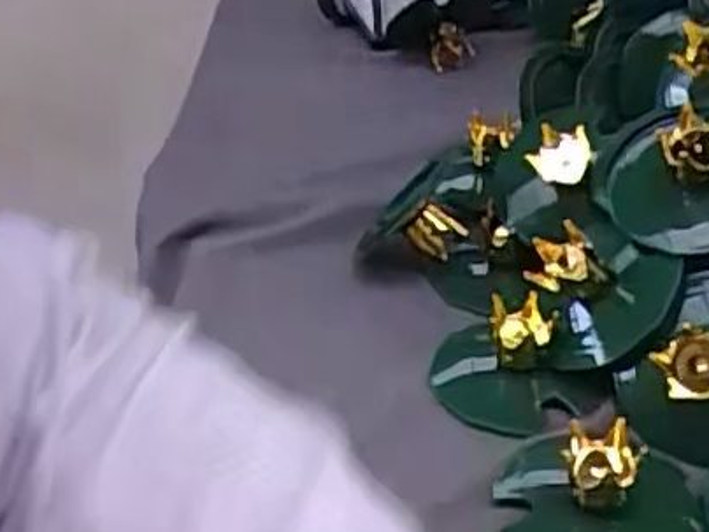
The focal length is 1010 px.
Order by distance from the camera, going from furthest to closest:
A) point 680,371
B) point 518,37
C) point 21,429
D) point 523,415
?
point 518,37 > point 523,415 > point 680,371 > point 21,429

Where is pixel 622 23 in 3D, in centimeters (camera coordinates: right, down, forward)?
(15.5, -14.1, 60.2)

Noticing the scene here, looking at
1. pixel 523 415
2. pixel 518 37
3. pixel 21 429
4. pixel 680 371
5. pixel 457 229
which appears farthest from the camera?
pixel 518 37

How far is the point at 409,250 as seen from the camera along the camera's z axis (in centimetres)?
54.5

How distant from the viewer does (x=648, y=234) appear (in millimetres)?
465

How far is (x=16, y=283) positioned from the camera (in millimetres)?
260

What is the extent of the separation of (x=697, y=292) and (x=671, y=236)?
3.2 centimetres

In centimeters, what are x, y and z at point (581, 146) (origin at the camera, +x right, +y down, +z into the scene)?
(10.9, -5.7, 49.3)

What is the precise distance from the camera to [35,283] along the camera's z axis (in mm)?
261

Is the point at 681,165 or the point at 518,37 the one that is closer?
the point at 681,165

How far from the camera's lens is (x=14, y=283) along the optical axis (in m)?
0.259

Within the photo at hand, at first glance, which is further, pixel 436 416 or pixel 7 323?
pixel 436 416

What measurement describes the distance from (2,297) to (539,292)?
0.847 ft

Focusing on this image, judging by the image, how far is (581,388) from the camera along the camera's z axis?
44.6 centimetres

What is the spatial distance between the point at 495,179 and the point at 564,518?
240 mm

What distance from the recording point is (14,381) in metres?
0.243

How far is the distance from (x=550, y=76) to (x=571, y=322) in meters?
0.200

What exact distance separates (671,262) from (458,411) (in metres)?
0.112

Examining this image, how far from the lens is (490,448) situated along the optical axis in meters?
0.424

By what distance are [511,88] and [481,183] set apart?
0.835ft

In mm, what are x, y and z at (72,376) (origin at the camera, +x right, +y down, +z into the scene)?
(-72, 28, 251)

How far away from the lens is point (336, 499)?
0.807 ft

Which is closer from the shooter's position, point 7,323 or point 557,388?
point 7,323
